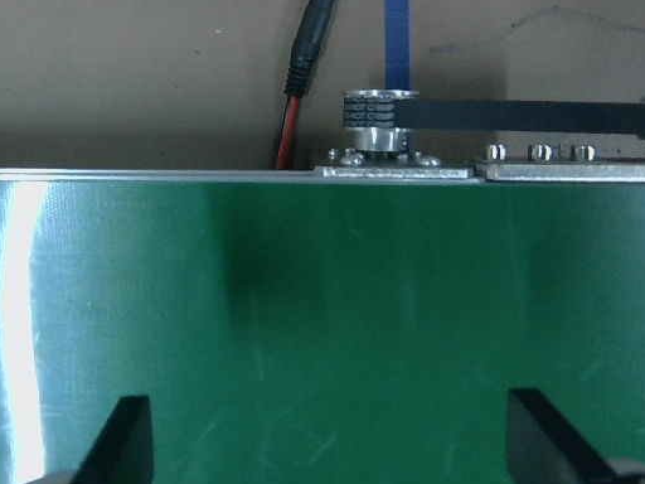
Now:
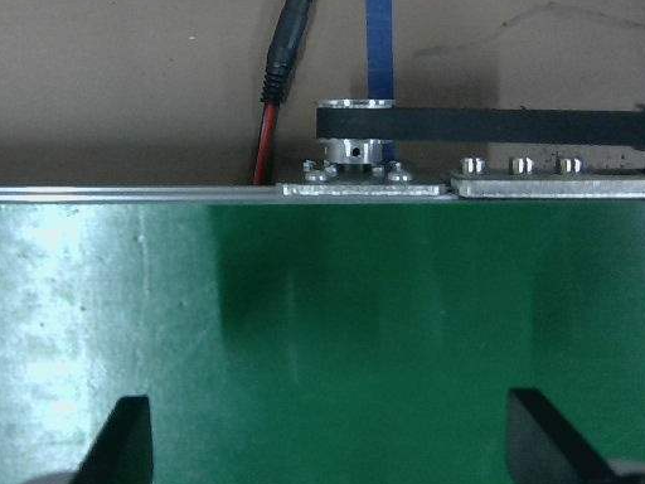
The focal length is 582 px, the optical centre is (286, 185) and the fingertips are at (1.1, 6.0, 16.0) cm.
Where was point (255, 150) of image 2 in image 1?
[277, 140]
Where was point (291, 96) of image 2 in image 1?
[313, 89]
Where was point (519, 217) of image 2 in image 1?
[545, 199]
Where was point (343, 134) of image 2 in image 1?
[370, 122]
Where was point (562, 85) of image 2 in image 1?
[565, 82]
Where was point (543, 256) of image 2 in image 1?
[564, 237]
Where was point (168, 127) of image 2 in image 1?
[193, 117]
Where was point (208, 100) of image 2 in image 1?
[233, 90]
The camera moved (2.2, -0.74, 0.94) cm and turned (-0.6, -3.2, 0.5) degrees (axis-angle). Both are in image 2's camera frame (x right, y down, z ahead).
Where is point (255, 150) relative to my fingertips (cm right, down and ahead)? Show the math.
Same point in image 1: (277, 140)
Lens distortion: small
With the camera's turn undone = (277, 140) rotated by (0.6, 3.2, -0.5) degrees = (309, 134)
Shift in x = 309 − 255 = 54 px
Pixels from centre = 309 − 286 = 23 px
Depth = (focal length × move right − pixels from centre × move ahead) / shift = (582 × 2.2 − 23 × 0.94) / 54 = (1280.4 − 21.62) / 54 = 1258.78 / 54 = 23.3 cm
Right of the camera = (x − centre x) × depth / focal length = (255 − 286) × 23.3 / 582 = -1.2 cm
Down from the camera = (y − centre y) × depth / focal length = (150 − 185) × 23.3 / 582 = -1.4 cm
Offset = (right, down, depth) − fingertips = (-1.2, -1.4, 23.3) − (1.1, 6.0, 16.0) = (-2.3, -7.4, 7.3) cm
Between the fingers? no
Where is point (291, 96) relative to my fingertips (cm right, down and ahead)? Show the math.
Same point in image 1: (313, 89)
Lens distortion: small
With the camera's turn undone = (313, 89) rotated by (0.6, 3.2, -0.5) degrees = (345, 82)
Shift in x = 345 − 291 = 54 px
Pixels from centre = 345 − 286 = 59 px
Depth = (focal length × move right − pixels from centre × move ahead) / shift = (582 × 2.2 − 59 × 0.94) / 54 = (1280.4 − 55.46) / 54 = 1224.94 / 54 = 22.7 cm
Right of the camera = (x − centre x) × depth / focal length = (291 − 286) × 22.7 / 582 = 0.2 cm
Down from the camera = (y − centre y) × depth / focal length = (96 − 185) × 22.7 / 582 = -3.5 cm
Offset = (right, down, depth) − fingertips = (0.2, -3.5, 22.7) − (1.1, 6.0, 16.0) = (-0.9, -9.5, 6.7) cm
Between the fingers? no
